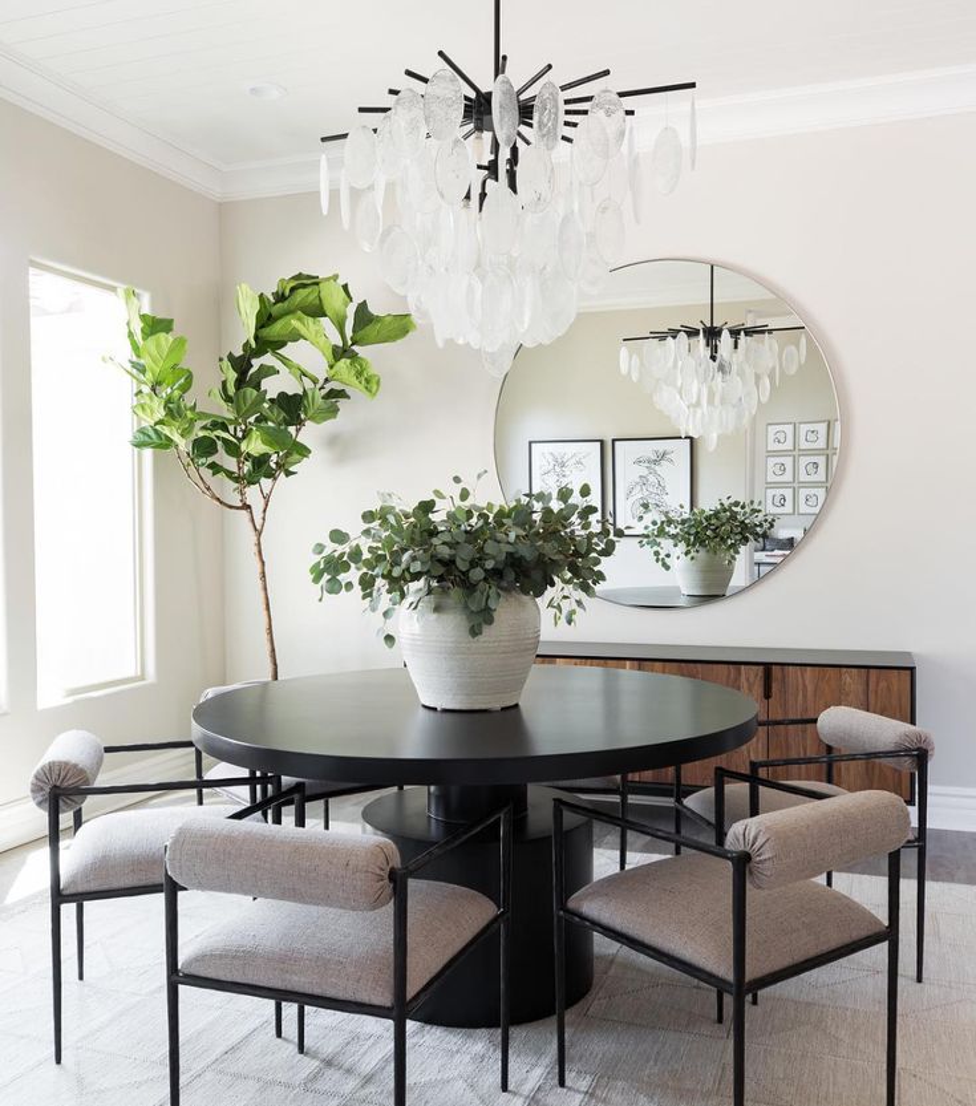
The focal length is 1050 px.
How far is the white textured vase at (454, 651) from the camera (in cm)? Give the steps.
Edges: (396, 638), (539, 638)
Physical size ≈ 32.9 cm
Apparent size = 539 - 396 = 143 px
Distance from the camera = focal length × physical size / apparent size = 1050 × 32.9 / 143 = 241.6 cm
